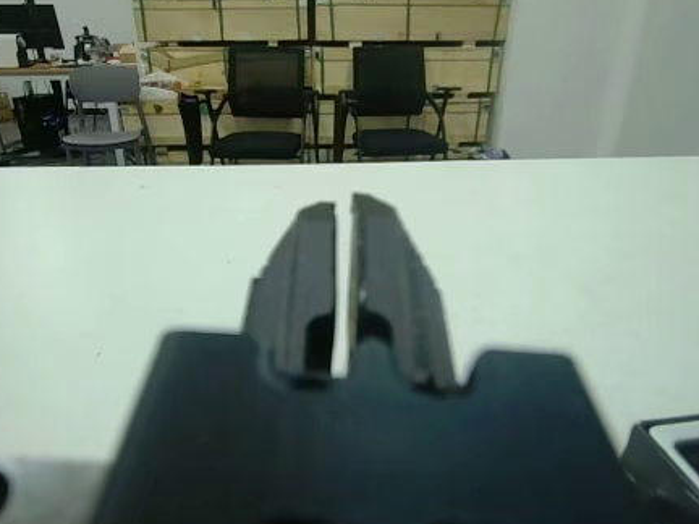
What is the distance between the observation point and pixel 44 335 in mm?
303

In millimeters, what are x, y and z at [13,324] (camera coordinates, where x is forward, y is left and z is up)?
(313, 224, -42)

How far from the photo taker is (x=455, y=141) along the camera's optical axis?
10.198 feet

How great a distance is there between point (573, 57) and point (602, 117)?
0.381 meters

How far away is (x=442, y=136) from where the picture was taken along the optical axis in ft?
9.600

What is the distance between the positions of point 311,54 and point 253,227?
273.5 cm

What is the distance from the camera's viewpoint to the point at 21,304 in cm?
33.6

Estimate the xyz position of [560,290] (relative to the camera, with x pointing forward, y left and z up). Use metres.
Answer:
(0.350, -0.153, -0.020)

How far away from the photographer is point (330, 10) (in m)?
2.842

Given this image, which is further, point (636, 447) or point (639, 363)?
point (639, 363)

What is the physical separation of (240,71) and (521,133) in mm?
1722

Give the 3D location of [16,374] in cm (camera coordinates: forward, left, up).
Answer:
(27.0, 19.1, -6.5)

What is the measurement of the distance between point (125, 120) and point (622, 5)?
113.41 inches

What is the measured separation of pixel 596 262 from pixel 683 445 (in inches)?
8.91

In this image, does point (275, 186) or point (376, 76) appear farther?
point (376, 76)

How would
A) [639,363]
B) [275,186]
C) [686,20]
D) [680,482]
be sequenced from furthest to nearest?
1. [686,20]
2. [275,186]
3. [639,363]
4. [680,482]

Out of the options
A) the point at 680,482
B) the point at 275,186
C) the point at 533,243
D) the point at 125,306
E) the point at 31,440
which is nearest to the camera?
the point at 680,482

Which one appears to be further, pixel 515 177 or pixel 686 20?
pixel 686 20

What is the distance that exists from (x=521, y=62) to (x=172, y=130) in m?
2.079

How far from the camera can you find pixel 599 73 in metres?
2.674

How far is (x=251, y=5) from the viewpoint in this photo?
9.314ft

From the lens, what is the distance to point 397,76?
9.044ft

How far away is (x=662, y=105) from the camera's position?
2.643 meters
